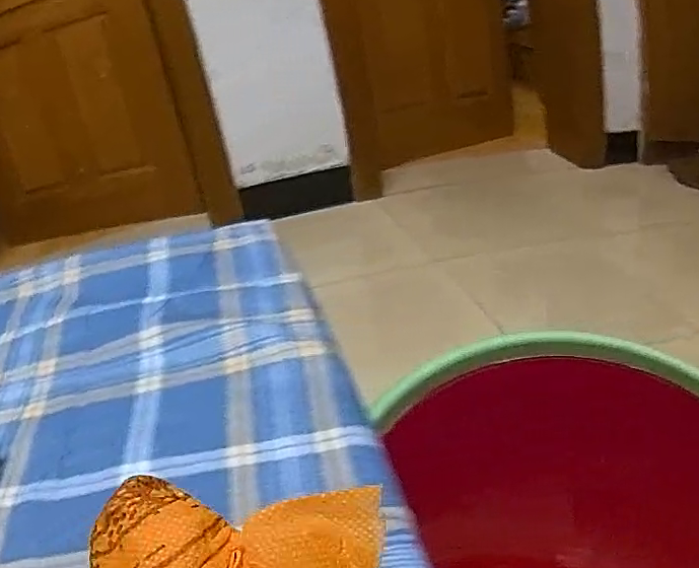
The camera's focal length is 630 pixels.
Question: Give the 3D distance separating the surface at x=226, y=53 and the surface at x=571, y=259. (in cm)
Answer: I get 106.7 cm.

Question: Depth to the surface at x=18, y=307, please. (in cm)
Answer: Around 40.4 cm.

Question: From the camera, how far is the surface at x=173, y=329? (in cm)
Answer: 34.5 cm.

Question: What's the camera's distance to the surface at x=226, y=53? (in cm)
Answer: 169.6 cm from the camera.

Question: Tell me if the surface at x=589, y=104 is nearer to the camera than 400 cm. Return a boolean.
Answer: True

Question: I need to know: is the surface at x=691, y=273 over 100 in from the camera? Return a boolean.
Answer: False

